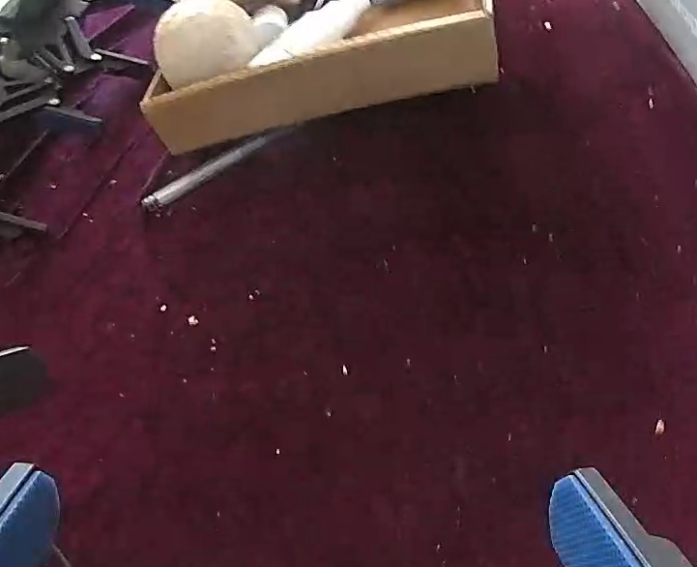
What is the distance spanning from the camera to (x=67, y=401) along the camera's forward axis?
0.898 feet

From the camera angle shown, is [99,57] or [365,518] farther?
[99,57]

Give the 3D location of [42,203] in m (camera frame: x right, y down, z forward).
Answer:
(-0.225, -0.061, 0.396)

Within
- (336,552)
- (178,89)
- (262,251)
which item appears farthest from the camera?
(178,89)

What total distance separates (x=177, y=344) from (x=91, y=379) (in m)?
0.052

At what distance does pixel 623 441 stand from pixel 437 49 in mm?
202

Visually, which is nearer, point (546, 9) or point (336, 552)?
point (336, 552)

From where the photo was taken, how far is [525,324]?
226mm

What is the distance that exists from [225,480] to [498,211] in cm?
16.5

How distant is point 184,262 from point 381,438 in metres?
0.151

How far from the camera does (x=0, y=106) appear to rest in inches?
15.35

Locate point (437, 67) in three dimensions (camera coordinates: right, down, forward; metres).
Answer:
(0.047, -0.111, 0.290)

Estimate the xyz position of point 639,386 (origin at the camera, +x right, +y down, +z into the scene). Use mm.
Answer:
(106, 36, 195)

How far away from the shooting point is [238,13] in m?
0.329

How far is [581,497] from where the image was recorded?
0.320 feet

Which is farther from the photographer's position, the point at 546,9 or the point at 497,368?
the point at 546,9

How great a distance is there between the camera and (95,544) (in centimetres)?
22.1

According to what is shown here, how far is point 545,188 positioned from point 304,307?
124 millimetres

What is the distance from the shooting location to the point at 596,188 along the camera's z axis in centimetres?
25.3

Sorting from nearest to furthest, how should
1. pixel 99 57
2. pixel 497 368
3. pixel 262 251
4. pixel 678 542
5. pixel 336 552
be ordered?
1. pixel 678 542
2. pixel 336 552
3. pixel 497 368
4. pixel 262 251
5. pixel 99 57

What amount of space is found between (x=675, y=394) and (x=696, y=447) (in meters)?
0.022

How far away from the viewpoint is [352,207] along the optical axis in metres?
0.292

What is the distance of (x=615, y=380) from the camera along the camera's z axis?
0.200 m
